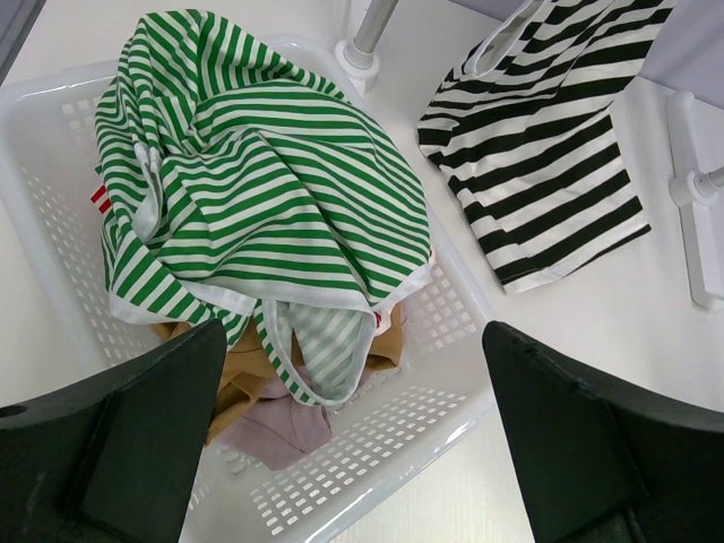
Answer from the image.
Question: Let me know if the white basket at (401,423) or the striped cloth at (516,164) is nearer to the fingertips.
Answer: The white basket

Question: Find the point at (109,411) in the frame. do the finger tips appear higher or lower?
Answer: Higher

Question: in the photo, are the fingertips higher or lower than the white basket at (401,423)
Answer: Higher

